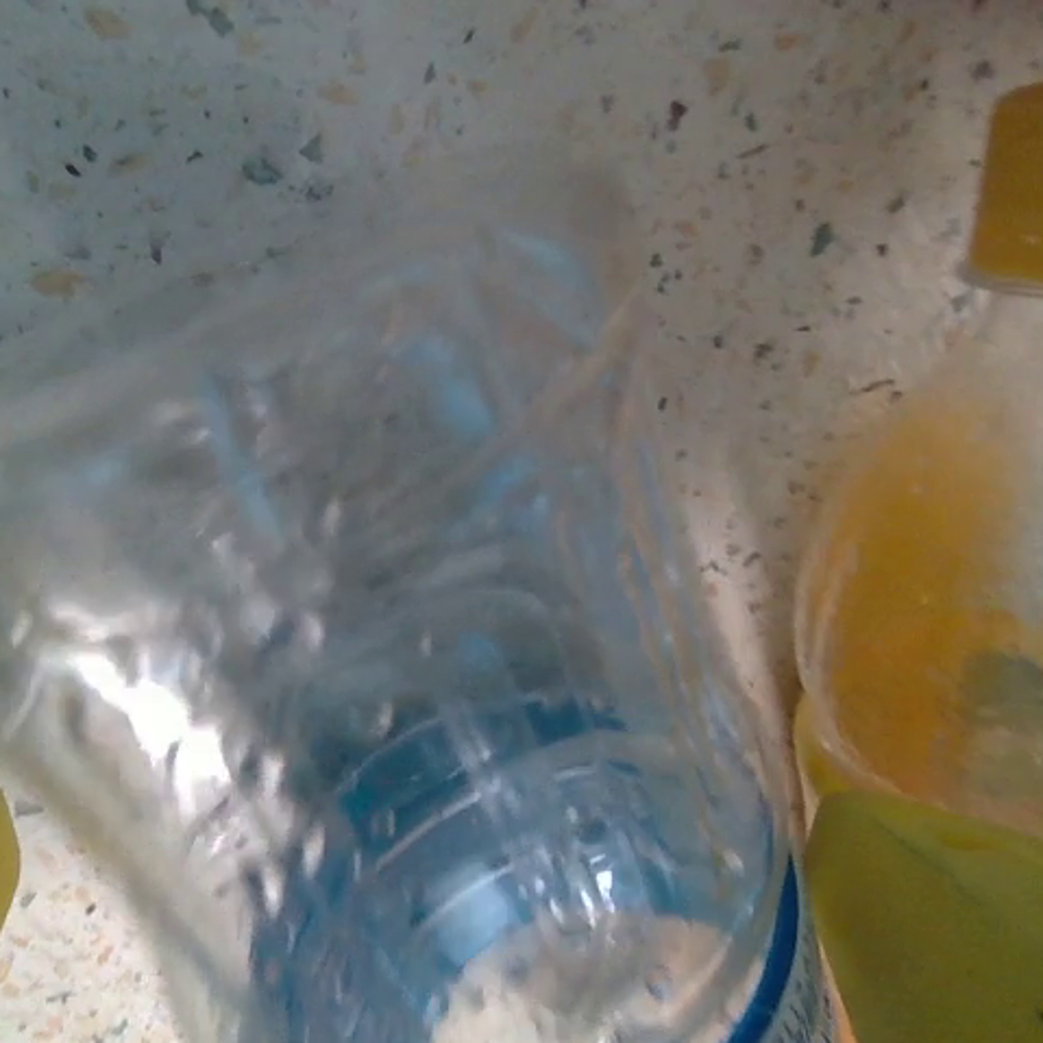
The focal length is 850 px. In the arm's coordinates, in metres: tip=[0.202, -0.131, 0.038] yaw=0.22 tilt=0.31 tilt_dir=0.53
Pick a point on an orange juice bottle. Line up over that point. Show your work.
Orange juice bottle: at (946, 586)
Going straight down, the gripper lands at: (352, 701)
Error right in the picture ≈ 0.094 m
Error up in the picture ≈ 0.008 m
Picture right, in the arm's axes = (cos(yaw), sin(yaw)) = (cos(0.22), sin(0.22)) = (0.976, 0.218)
Picture up, in the arm's axes = (-sin(yaw), cos(yaw)) = (-0.218, 0.976)
Move = error right × picture right + error up × picture up = 0.094 × (0.976, 0.218) + 0.008 × (-0.218, 0.976) = (0.090, 0.028) m
Goal = tip + move = (0.202, -0.131) + (0.090, 0.028) = (0.292, -0.103) m
Distance to move = √(0.090² + 0.028²) = 0.094 m
Lined up before the move (within 0.02 m)? 0.094 ≥ 0.02, so no
